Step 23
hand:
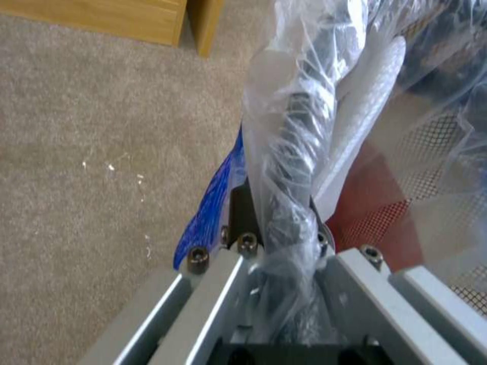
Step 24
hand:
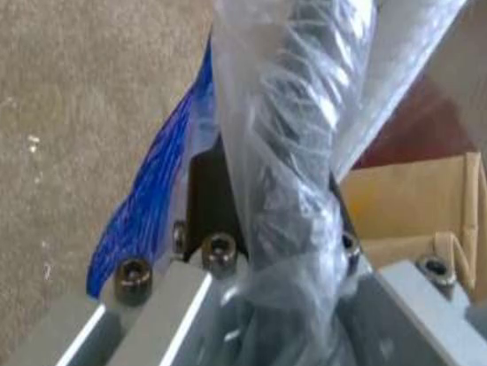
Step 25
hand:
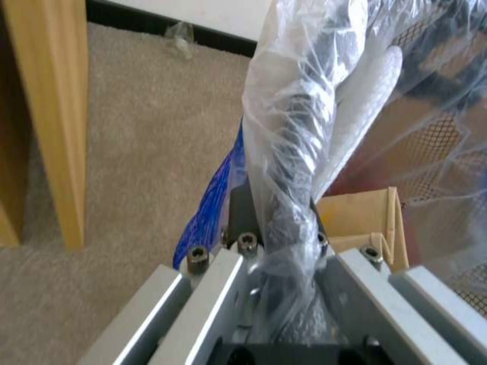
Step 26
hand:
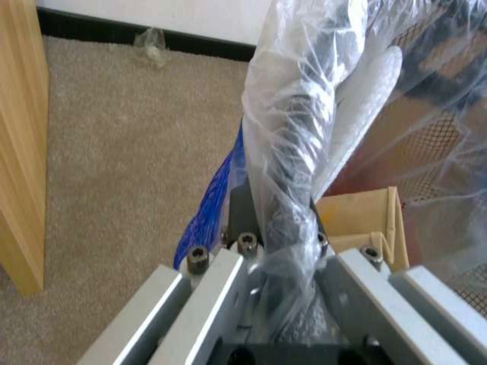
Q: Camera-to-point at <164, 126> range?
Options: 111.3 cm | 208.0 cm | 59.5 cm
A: 59.5 cm
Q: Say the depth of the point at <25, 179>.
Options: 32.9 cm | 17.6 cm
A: 32.9 cm
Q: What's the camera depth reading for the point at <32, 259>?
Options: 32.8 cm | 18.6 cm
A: 32.8 cm
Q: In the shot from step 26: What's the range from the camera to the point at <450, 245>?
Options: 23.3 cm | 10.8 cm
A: 23.3 cm
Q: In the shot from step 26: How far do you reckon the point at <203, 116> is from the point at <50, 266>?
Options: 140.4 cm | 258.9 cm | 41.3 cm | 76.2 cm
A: 41.3 cm
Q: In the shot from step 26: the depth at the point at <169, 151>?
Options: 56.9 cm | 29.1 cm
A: 56.9 cm
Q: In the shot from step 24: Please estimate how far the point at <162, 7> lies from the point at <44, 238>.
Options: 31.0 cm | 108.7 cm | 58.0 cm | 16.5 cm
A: 31.0 cm
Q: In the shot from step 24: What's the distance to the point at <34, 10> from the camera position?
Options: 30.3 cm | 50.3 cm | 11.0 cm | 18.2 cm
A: 50.3 cm
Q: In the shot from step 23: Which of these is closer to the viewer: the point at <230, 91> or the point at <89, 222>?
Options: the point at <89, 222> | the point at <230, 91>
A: the point at <89, 222>
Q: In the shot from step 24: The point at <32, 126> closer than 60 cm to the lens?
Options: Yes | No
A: Yes
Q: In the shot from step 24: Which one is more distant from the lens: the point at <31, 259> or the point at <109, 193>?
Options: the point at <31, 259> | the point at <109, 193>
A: the point at <109, 193>
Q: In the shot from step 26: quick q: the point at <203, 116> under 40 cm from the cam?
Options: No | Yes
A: No
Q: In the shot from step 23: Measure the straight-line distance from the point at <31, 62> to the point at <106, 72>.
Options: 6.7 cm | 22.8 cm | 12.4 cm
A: 12.4 cm
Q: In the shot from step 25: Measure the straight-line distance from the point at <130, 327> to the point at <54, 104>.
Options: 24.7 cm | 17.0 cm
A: 24.7 cm
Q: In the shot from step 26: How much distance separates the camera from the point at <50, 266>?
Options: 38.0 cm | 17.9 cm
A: 38.0 cm
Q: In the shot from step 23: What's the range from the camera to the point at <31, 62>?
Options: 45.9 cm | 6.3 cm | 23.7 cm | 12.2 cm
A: 45.9 cm
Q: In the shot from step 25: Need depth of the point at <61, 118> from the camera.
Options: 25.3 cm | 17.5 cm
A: 25.3 cm
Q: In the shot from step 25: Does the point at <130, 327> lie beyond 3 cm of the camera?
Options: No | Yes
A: Yes
